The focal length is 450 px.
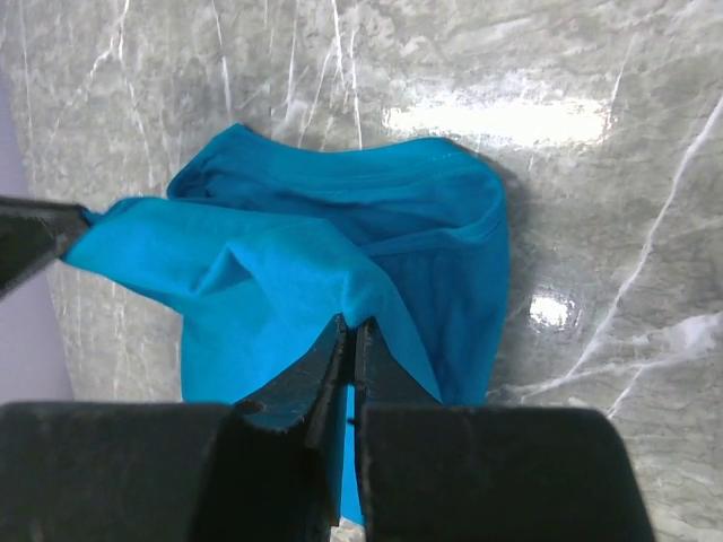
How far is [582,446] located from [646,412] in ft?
0.58

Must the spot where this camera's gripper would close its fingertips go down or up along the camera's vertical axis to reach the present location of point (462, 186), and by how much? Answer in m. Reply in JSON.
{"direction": "up", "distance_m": 0.055}

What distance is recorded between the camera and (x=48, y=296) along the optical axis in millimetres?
680

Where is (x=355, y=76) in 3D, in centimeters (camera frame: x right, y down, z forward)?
(-0.8, -9.7, 22.3)

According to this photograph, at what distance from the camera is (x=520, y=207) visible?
0.615 feet

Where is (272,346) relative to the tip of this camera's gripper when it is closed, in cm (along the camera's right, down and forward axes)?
(-5.4, 2.9, 12.2)

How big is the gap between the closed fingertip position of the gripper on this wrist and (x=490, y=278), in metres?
0.08

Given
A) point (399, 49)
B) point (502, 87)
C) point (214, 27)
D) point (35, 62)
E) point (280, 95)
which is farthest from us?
point (35, 62)

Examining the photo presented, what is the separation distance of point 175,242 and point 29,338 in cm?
65.0

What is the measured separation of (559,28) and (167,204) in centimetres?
19.1

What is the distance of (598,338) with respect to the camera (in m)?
0.18

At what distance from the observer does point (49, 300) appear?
0.68m

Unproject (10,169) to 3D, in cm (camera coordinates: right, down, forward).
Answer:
(-50.0, -13.7, 61.0)

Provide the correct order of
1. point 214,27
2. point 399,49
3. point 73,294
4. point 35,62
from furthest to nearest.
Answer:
point 73,294 → point 35,62 → point 214,27 → point 399,49

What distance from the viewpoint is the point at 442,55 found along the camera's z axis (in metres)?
0.19

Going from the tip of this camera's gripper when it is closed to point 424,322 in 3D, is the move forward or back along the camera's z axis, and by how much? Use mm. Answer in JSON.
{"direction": "forward", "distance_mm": 66}

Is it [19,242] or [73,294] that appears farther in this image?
[73,294]

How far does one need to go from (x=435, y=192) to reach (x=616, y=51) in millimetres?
87

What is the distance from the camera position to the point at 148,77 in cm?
34.2

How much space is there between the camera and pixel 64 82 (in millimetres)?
441

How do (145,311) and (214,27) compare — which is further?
(145,311)

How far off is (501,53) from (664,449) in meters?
0.17

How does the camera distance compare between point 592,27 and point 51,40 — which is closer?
point 592,27

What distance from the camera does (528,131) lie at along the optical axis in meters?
0.18

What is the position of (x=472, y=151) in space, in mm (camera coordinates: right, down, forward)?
(45, -51, 195)

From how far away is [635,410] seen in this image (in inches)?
7.00

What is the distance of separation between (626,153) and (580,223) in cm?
3.0
